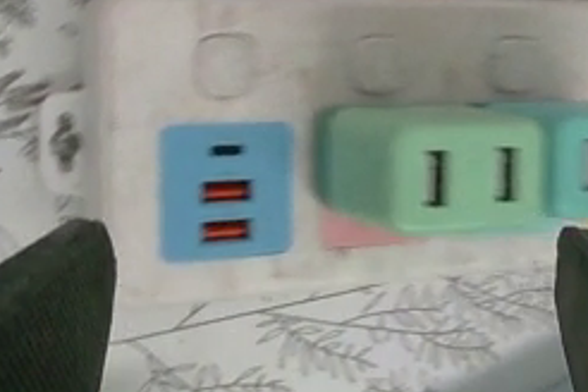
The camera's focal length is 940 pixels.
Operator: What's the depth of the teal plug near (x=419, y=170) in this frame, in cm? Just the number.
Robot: 20.3
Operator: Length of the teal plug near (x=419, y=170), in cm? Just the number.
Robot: 5.5
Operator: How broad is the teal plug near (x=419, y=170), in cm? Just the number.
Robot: 2.8
